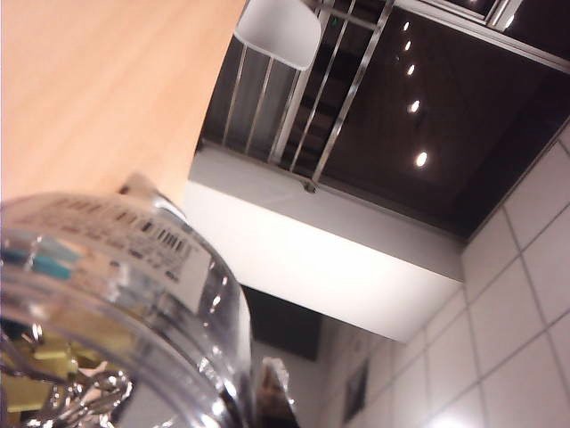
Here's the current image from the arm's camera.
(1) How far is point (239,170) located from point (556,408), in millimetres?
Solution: I'd say 2594 millimetres.
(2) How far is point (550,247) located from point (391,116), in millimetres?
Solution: I'd say 1413 millimetres.
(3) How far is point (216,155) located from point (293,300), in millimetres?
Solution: I'd say 1451 millimetres.
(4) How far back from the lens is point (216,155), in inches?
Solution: The depth is 136.6 inches.
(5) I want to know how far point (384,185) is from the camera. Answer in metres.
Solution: Depth: 3.478 metres.
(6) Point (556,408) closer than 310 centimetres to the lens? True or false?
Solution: True
